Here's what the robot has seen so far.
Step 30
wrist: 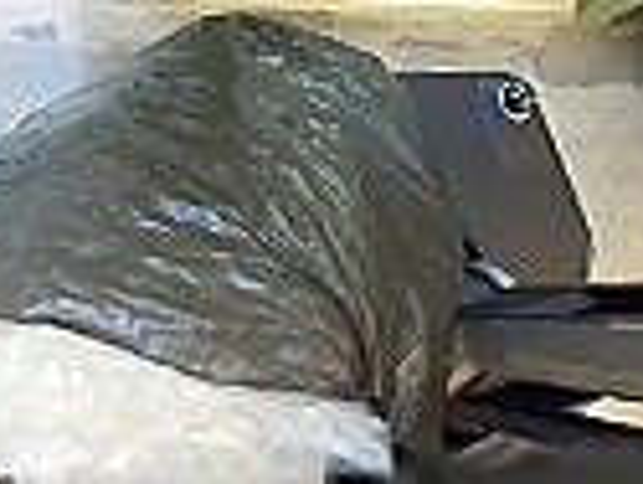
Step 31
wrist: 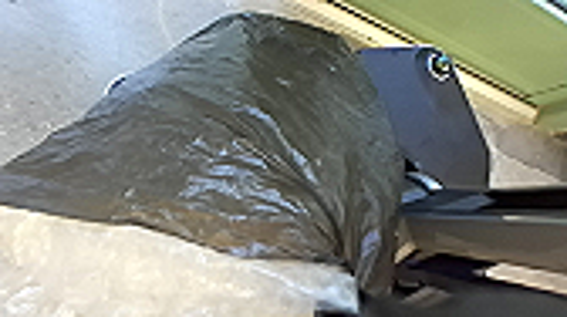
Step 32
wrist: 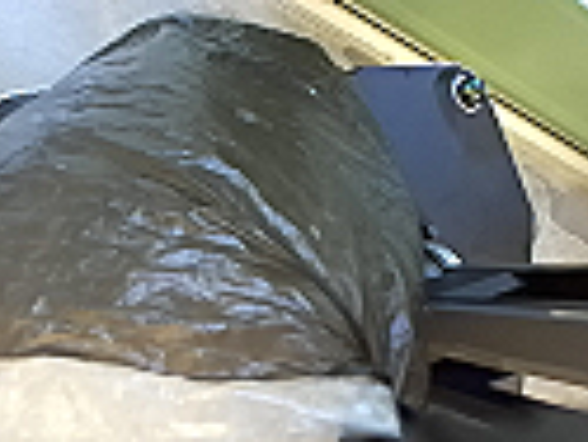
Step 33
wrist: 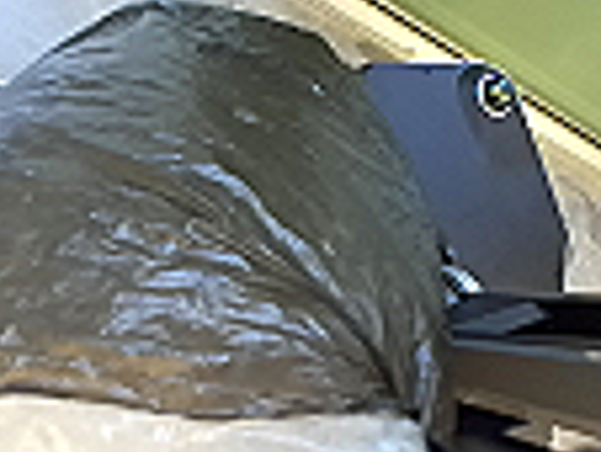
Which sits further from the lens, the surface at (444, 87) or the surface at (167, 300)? That would be the surface at (444, 87).
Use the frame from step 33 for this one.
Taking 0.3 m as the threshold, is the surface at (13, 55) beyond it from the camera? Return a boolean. true
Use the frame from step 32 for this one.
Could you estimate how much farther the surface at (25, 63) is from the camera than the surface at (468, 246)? by 0.091 m
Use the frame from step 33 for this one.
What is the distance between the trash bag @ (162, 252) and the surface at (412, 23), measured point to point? The distance is about 0.923 m.
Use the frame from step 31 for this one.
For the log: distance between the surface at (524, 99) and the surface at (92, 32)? They're about 1.450 m apart.
